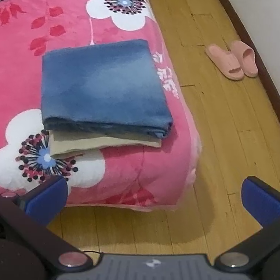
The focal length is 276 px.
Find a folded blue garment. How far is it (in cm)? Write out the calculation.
Location: (102, 85)
Edges: (41, 89), (162, 89)
Apparent size = 162 − 41 = 121 px
True size ≈ 22.9 cm
Distance = focal length × true size / apparent size = 276 × 22.9 / 121 = 52.2 cm
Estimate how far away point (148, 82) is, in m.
0.52
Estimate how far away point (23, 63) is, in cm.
64.5
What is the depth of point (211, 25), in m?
1.53
